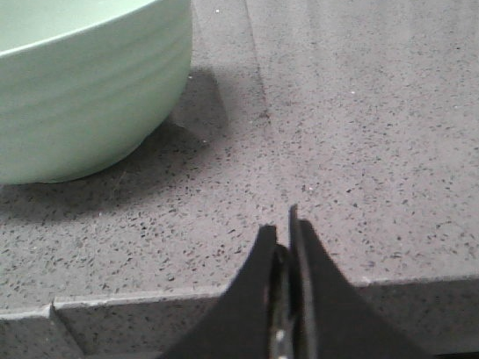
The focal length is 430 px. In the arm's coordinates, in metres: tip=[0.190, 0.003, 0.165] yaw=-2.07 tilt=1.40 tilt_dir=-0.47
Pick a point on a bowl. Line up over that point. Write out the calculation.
Bowl: pixel (97, 39)
Spot straight below the gripper: below the image
Offset right in the image ≈ -0.079 m
Offset up in the image ≈ 0.106 m
Image right, in the arm's axes = (cos(yaw), sin(yaw)) = (cos(-2.07), sin(-2.07)) = (-0.479, -0.878)
Image up, in the arm's axes = (-sin(yaw), cos(yaw)) = (0.878, -0.479)
Move = offset right * image right + offset up * image up = -0.079 * (-0.479, -0.878) + 0.106 * (0.878, -0.479) = (0.131, 0.019) m
Goal = tip + move = (0.190, 0.003) + (0.131, 0.019) = (0.321, 0.022) m
Length of the move = sqrt(0.131^2 + 0.019^2) = 0.132 m
Lined up already (within 0.02 m)? 0.132 >= 0.02, so no
